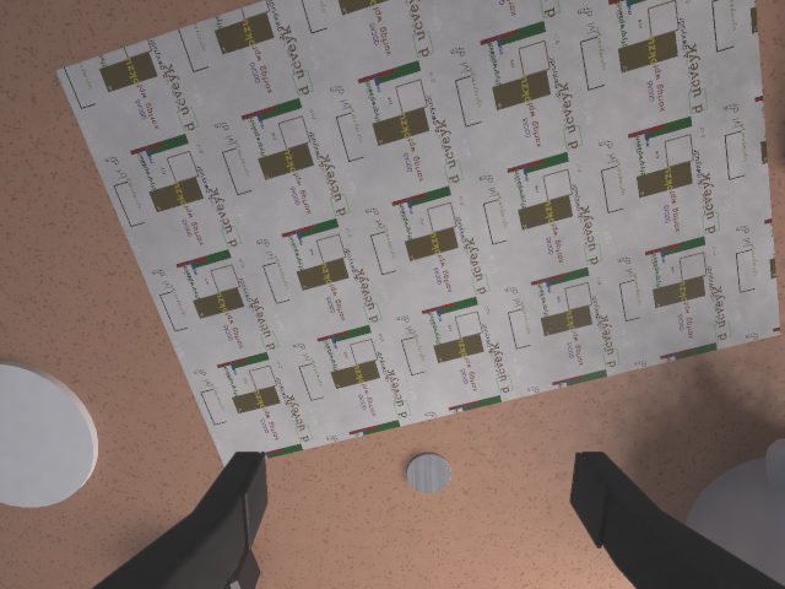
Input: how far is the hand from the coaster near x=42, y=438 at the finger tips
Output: 23.5 centimetres
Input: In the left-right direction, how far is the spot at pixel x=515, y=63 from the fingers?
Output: 4.9 centimetres right
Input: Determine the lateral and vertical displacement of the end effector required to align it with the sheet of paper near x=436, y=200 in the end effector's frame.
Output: 1.6 centimetres right, 6.6 centimetres up
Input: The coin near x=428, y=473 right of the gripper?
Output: Yes
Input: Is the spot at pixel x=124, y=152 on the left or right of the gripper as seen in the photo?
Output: Left
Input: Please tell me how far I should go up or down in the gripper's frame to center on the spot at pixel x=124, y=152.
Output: 8.7 centimetres up
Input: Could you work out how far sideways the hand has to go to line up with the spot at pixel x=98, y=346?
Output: 15.7 centimetres left
